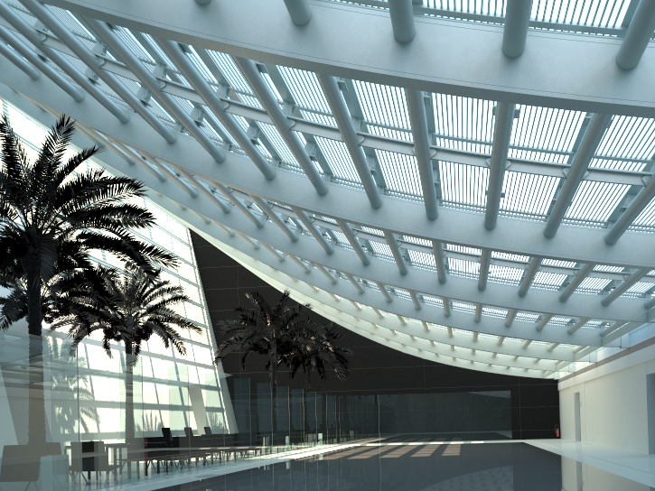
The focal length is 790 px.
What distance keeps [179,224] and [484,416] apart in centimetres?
2010

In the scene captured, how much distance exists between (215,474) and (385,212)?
8.43 meters

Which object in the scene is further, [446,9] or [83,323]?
[83,323]

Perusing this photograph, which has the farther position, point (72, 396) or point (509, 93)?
point (72, 396)

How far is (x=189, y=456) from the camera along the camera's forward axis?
62.0ft

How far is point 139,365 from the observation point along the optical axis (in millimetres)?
16579

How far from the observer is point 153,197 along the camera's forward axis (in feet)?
90.7

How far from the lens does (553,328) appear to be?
962 inches

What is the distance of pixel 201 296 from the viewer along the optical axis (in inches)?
1802

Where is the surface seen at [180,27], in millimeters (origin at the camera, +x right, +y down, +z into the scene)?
(-1357, -1961, 7881)

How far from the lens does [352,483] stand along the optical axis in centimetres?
1437

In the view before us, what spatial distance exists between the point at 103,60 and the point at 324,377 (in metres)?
32.8

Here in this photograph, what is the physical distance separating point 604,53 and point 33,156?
26.5 m

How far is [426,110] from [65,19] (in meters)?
5.11

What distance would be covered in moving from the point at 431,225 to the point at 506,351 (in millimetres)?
18374

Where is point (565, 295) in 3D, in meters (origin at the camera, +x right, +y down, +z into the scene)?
(5.37, 1.12, 17.90)

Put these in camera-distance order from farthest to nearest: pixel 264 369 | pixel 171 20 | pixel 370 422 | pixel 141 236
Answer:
pixel 264 369 > pixel 370 422 > pixel 141 236 > pixel 171 20

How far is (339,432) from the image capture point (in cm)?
4180

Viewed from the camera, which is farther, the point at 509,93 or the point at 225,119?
the point at 225,119

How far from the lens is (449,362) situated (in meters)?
42.6

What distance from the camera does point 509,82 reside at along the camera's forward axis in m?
7.22

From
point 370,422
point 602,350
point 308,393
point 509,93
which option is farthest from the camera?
point 370,422

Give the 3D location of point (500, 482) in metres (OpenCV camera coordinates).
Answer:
(3.13, 4.21, 13.61)
